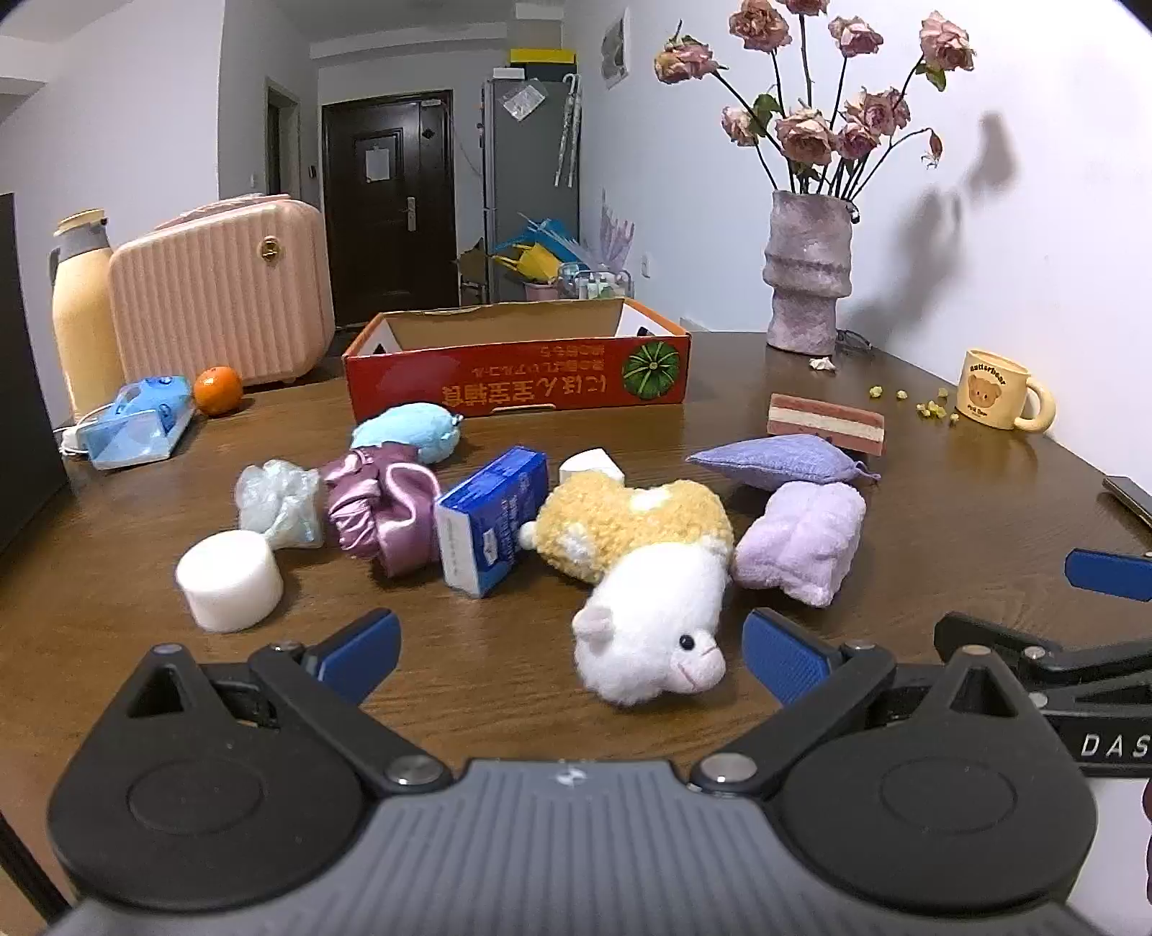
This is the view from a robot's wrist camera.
If you guide a person sharing the camera's view toward the satin scrunchie by clock directions, with 12 straight ahead, is it closer to 3 o'clock or 9 o'clock?
9 o'clock

Trading the positions of the plush toy and the satin scrunchie, which of them, the plush toy or the satin scrunchie, moves to the left?
the plush toy

If the camera rolled a half turn around its lens axis, which side of the image would the white foam cylinder near column 230, row 579 be on, right or left?
right

Of the two sideways gaps around the white foam cylinder near column 230, row 579, is the gap to the left border the larger one?
no

